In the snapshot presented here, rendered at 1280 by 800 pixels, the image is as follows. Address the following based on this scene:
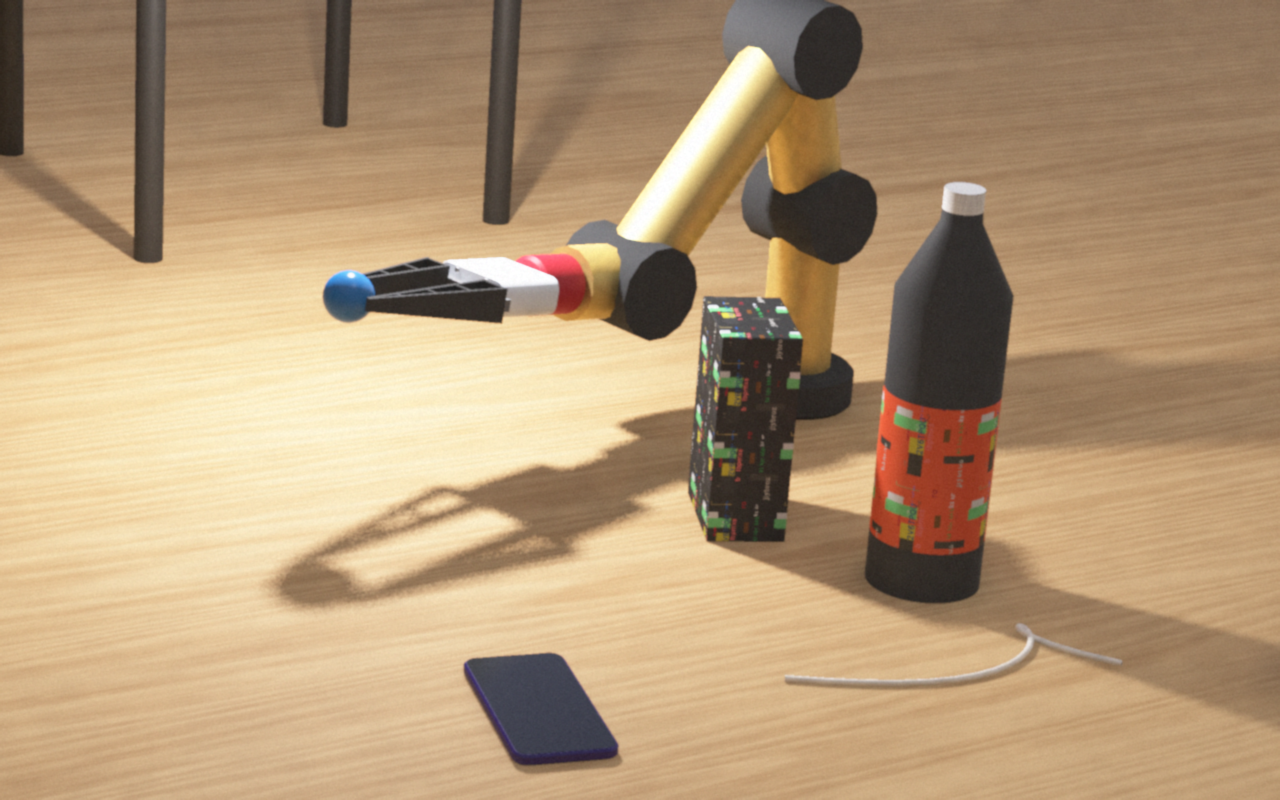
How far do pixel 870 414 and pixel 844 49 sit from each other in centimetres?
33.4

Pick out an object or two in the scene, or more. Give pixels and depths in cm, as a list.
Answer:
- bottle (940, 410): 218.5 cm

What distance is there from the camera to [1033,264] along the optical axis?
3051mm

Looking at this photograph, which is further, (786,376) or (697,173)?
(697,173)

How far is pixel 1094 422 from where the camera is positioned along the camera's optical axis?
8.624 ft

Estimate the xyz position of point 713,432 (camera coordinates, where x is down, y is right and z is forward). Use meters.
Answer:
(0.025, 0.056, 2.295)

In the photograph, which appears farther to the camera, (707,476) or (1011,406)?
(1011,406)

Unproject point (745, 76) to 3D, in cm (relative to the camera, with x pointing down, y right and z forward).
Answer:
(-26.6, 8.7, 246.1)

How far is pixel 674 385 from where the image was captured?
2644 mm

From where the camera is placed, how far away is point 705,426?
233.1 centimetres

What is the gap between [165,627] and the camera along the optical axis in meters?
2.109

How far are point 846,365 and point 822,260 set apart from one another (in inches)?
4.91

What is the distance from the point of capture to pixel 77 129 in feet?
10.741

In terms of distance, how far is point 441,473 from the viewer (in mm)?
2414

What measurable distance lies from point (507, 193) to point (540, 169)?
0.699 feet

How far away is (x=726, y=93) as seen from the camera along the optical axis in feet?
8.083

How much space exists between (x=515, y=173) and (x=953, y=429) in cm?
113.4

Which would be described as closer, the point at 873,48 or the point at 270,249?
the point at 270,249
